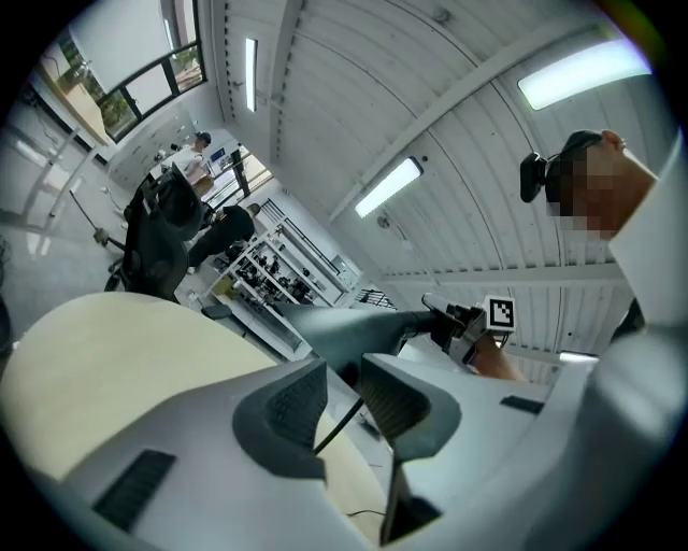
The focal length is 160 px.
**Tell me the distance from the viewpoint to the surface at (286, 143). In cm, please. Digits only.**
253.5

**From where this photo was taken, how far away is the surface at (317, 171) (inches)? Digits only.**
106.3

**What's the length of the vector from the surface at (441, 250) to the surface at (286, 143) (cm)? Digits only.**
337.0

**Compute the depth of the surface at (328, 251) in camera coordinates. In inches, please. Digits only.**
321.8

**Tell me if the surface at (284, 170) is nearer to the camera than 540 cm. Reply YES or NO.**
YES

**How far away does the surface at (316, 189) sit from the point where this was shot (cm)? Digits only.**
318.9

